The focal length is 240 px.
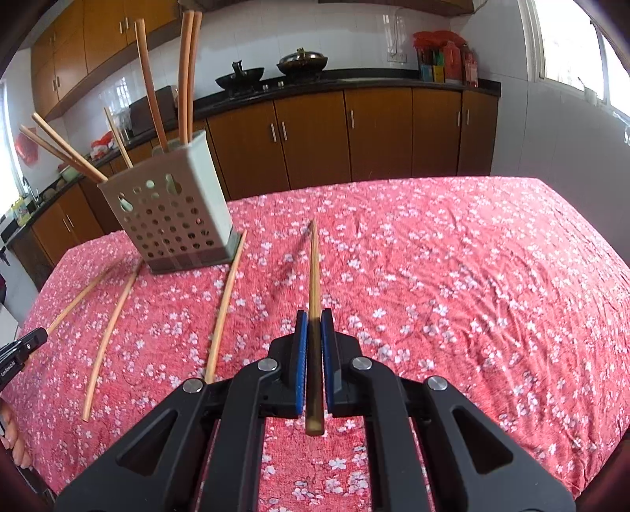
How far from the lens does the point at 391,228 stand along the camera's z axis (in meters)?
0.287

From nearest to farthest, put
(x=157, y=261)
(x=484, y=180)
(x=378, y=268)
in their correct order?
(x=378, y=268), (x=157, y=261), (x=484, y=180)

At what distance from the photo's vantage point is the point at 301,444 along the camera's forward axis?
0.412ft

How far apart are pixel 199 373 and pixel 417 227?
0.284m

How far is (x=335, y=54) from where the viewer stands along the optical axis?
134.5 cm

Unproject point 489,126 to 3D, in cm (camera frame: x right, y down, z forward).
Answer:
(125.7, -93.2, 122.7)

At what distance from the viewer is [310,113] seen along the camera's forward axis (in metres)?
1.164

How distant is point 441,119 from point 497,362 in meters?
1.583

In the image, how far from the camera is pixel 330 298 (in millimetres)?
219

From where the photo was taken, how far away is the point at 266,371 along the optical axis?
7.5 centimetres

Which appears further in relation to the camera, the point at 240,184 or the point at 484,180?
the point at 240,184

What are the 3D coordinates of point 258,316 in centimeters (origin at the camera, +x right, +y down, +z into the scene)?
(-5.1, 5.5, 21.2)

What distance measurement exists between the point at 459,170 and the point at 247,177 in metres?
1.460

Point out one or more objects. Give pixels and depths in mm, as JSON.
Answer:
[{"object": "holder", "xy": [173, 221], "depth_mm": 230}]

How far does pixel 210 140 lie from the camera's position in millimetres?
1176

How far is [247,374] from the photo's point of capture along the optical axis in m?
0.072

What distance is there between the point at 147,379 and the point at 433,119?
66.56 inches

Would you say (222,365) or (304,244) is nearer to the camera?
(222,365)
